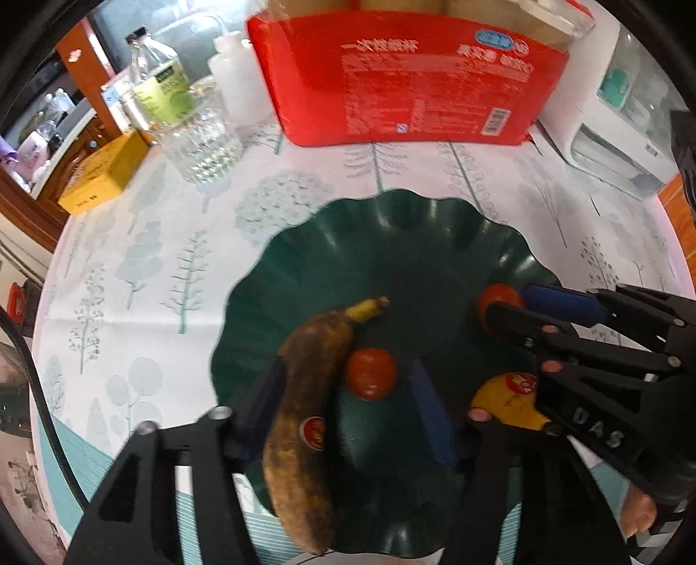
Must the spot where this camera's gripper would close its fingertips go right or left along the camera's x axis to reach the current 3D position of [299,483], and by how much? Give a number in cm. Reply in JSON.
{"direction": "left", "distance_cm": 2.3}

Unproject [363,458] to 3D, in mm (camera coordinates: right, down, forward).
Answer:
(10, 100, 141)

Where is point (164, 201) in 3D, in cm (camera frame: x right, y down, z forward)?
(-20.6, -10.6, 23.9)

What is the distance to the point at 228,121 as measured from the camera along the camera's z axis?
0.708 feet

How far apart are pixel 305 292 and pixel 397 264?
0.215 feet

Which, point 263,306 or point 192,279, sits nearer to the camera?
point 263,306

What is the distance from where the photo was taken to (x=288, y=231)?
0.174 m

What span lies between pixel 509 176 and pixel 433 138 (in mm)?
88

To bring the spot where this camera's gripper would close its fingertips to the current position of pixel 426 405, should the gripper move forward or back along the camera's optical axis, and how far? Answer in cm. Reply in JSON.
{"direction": "back", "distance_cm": 4.4}

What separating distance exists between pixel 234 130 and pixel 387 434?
309 millimetres

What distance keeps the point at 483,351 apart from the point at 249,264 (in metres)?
0.182

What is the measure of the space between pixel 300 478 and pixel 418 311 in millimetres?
121

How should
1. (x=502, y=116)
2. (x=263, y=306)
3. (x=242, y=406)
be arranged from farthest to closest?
(x=502, y=116), (x=263, y=306), (x=242, y=406)

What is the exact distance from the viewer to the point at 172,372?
17.2 centimetres

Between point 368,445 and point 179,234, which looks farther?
point 179,234

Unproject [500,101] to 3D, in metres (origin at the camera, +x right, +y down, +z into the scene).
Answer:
(0.145, -0.182, 0.170)

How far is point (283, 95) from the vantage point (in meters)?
0.176

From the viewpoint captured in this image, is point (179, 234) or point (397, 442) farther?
point (179, 234)

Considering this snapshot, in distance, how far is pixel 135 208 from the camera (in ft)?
0.796

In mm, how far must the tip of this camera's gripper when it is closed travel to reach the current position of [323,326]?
26

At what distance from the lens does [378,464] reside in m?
0.139

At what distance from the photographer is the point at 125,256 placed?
0.217 meters

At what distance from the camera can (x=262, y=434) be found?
7.6cm

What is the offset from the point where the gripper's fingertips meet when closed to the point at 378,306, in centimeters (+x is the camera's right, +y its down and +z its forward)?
(1.9, -2.8, 2.7)

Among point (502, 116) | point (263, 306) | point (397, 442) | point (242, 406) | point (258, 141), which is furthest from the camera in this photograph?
point (258, 141)

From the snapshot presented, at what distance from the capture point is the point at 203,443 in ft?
0.199

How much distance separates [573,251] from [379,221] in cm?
19.5
